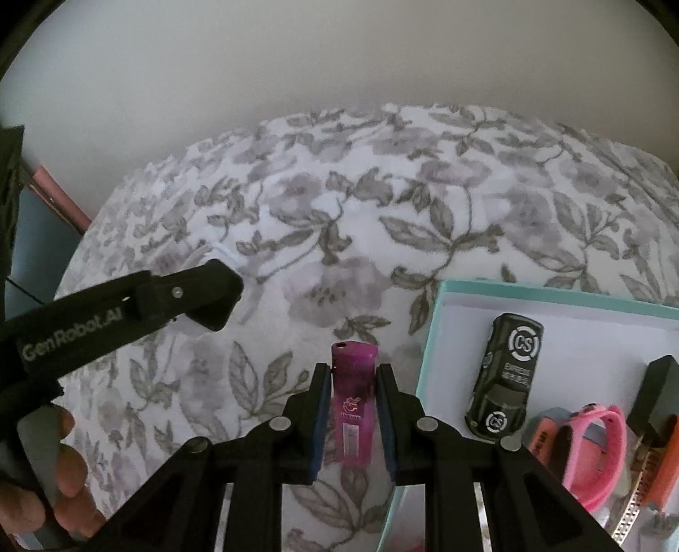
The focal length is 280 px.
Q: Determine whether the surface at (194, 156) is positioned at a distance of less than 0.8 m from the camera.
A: Yes.
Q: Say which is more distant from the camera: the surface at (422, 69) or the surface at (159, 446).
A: surface at (422, 69)
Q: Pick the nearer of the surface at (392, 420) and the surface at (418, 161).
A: surface at (392, 420)
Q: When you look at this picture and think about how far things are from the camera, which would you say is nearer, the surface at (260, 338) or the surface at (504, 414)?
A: surface at (504, 414)
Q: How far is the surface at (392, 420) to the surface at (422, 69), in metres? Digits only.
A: 0.415
